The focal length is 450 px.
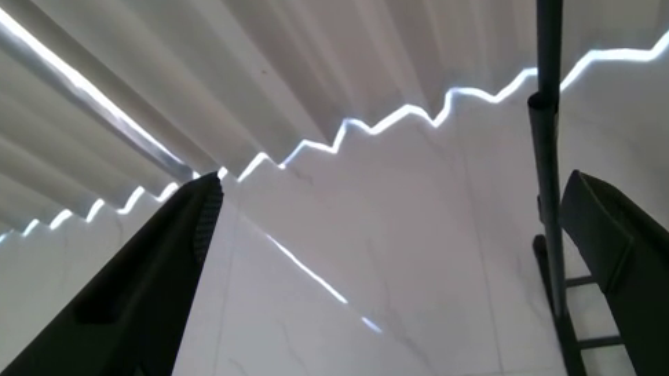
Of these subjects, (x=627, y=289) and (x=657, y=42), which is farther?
(x=657, y=42)

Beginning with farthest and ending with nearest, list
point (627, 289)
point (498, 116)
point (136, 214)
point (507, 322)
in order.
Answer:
point (136, 214), point (498, 116), point (507, 322), point (627, 289)

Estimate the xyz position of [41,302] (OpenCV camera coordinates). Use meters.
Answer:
(-1.036, 0.407, 1.609)

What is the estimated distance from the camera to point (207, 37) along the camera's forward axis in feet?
3.625

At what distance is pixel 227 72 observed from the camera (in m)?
1.200

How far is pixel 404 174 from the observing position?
1293 millimetres

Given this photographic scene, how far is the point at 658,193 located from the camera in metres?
1.007

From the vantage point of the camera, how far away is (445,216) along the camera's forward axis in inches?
46.36

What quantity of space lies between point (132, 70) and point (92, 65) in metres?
0.097

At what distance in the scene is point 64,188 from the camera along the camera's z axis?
161.6 cm

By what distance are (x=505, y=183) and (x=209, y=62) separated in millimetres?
835

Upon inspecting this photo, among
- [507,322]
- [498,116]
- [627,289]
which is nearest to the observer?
[627,289]

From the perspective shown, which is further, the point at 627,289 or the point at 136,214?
the point at 136,214

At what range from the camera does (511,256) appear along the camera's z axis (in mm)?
1062

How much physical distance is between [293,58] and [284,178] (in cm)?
41.0

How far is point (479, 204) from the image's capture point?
1.163m

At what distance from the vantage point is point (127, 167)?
1.523 m

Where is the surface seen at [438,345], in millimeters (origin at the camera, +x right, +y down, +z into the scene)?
(244, 369, 1028)

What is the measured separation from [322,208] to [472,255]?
0.463 meters

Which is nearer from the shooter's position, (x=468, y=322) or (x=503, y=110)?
(x=468, y=322)

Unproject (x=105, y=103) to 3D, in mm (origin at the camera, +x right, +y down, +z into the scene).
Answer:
(-642, -235, 1285)

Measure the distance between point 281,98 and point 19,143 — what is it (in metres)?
0.837

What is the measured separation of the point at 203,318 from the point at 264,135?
578 mm
